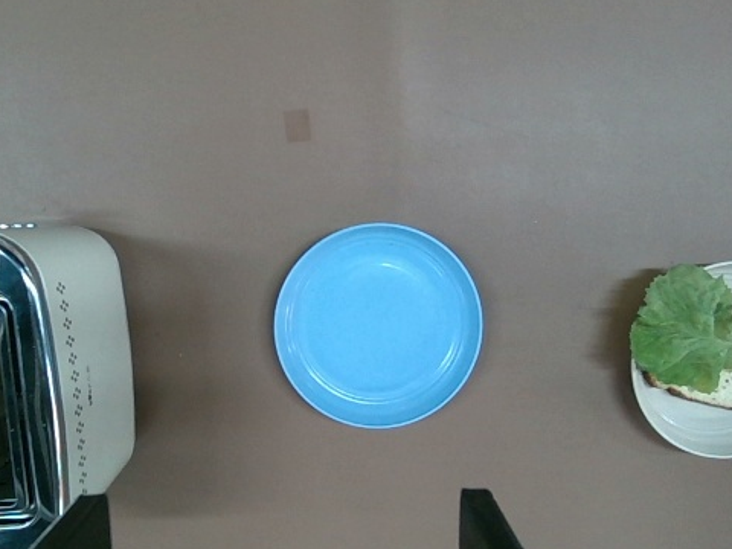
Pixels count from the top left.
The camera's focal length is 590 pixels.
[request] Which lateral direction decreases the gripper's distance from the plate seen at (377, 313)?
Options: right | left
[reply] right
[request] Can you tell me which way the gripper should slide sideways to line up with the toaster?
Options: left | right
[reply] left
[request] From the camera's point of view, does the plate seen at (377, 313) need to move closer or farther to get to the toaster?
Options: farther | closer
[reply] closer
